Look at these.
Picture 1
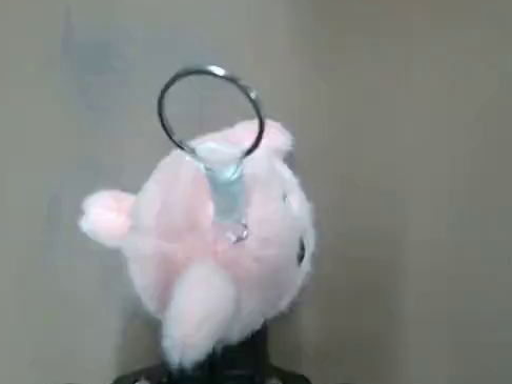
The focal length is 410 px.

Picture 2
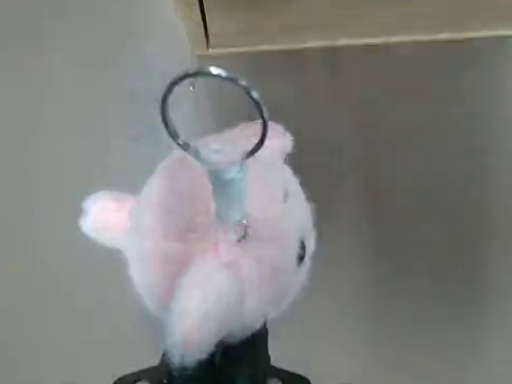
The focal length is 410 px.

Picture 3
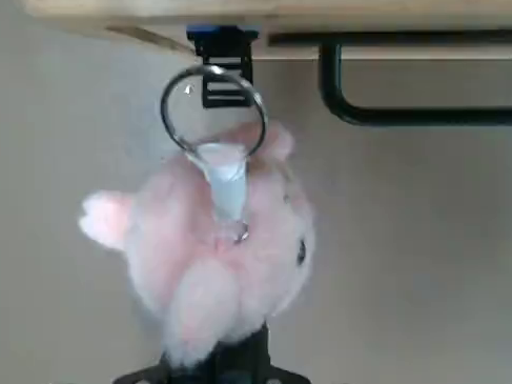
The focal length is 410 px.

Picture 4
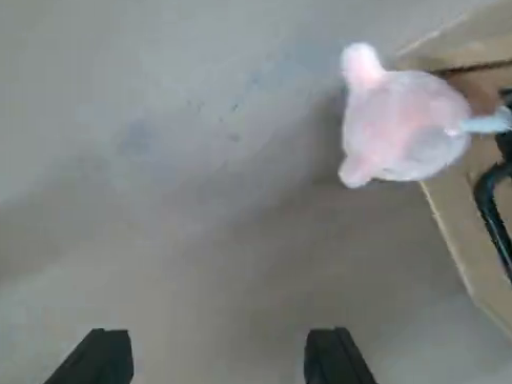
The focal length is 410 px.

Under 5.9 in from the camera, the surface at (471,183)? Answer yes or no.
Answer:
no
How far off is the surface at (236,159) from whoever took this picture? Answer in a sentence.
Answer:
That's 19.9 in.
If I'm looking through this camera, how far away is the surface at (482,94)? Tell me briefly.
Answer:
10.6 in from the camera.
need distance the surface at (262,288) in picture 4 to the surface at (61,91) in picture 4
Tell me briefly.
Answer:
Somewhere around 13.9 in.
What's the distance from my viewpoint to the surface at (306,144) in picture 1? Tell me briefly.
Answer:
Approximately 8.4 in.
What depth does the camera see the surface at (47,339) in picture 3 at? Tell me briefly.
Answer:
Looks like 18.4 in.
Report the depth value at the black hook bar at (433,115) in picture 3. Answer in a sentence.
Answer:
The camera is 6.2 in from the black hook bar at (433,115) in picture 3.
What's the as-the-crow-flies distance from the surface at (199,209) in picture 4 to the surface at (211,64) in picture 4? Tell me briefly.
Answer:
About 6.9 in.
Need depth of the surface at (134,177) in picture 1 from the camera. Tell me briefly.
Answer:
About 8.1 in from the camera.
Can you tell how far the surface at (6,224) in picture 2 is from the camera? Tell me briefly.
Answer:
16.3 in or so.
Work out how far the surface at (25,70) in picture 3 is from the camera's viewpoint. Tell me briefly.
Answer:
15.2 in from the camera.
